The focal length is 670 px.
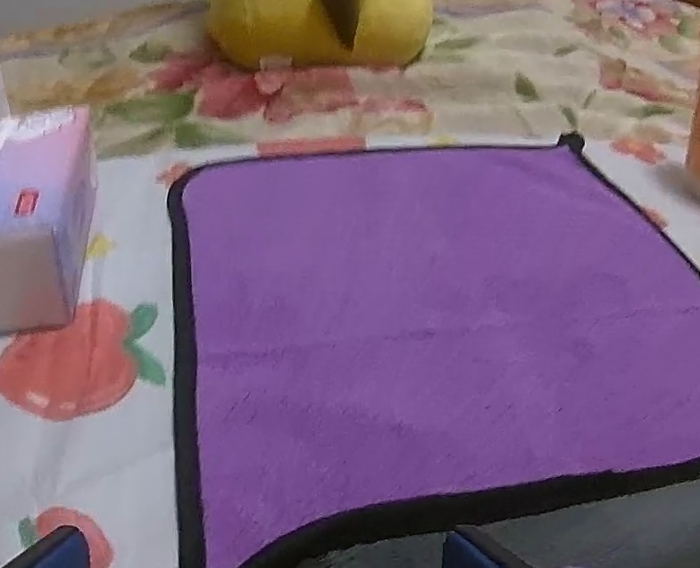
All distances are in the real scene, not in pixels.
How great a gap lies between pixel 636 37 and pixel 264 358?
2.901ft

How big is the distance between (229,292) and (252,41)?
1.329 feet

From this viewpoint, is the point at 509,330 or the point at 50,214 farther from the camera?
the point at 509,330

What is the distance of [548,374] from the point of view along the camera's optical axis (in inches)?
10.85

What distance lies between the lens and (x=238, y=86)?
58.8cm

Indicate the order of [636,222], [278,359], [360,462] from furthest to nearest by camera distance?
[636,222], [278,359], [360,462]

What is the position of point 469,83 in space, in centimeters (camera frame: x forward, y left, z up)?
(64.7, -12.3, 20.5)

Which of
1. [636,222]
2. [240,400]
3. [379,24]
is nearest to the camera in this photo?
[240,400]

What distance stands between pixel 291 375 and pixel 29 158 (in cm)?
17.4

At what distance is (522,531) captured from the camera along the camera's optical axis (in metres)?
0.18

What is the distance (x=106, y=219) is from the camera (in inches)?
14.53

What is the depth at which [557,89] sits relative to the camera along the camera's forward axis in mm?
659

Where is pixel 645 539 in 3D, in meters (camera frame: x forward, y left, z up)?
(0.190, -0.099, -0.079)

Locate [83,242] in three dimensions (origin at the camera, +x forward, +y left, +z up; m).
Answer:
(0.334, 0.140, 0.025)

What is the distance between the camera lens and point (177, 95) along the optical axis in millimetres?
573

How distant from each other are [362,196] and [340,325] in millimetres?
120

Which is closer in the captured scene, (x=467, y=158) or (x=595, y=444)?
(x=595, y=444)

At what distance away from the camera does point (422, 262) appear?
0.34m

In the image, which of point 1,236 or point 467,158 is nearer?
point 1,236

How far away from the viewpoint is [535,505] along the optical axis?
18.7 cm

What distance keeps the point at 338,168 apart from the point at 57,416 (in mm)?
243

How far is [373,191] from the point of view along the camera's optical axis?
1.305 feet
